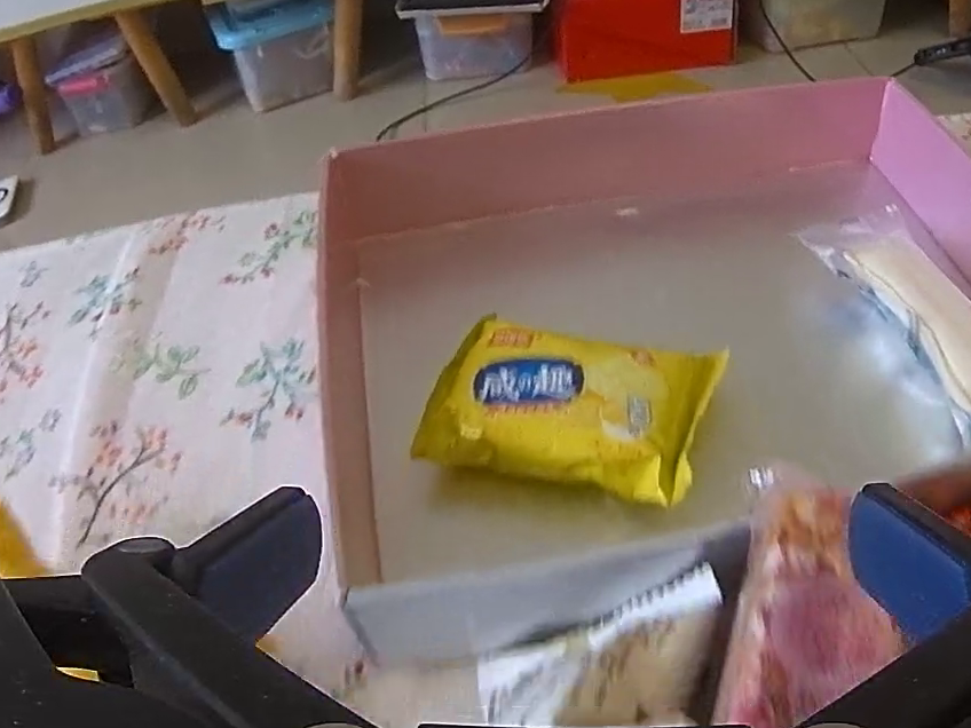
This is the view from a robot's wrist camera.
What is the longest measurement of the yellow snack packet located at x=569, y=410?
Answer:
It comes to about 0.081 m.
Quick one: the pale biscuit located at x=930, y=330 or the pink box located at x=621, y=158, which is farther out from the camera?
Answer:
The pink box is further away.
